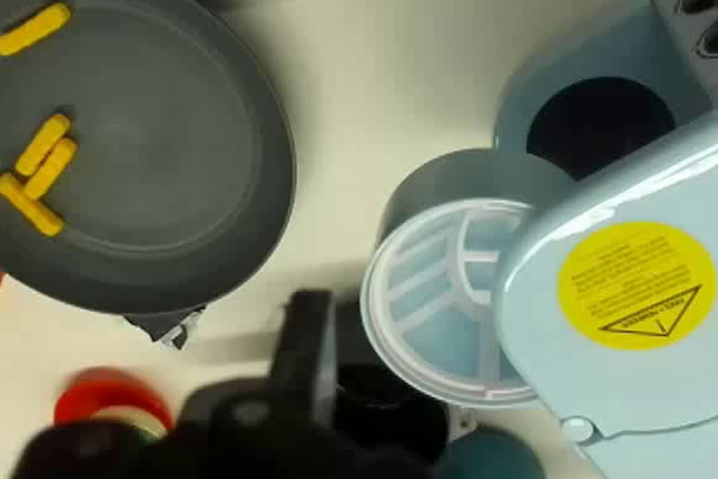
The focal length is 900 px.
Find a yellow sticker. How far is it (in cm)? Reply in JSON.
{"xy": [637, 275], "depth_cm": 37.5}
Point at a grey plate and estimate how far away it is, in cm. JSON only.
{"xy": [173, 189], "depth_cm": 63.5}
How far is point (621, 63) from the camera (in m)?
0.548
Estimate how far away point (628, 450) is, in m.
0.425
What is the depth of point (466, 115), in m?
0.596
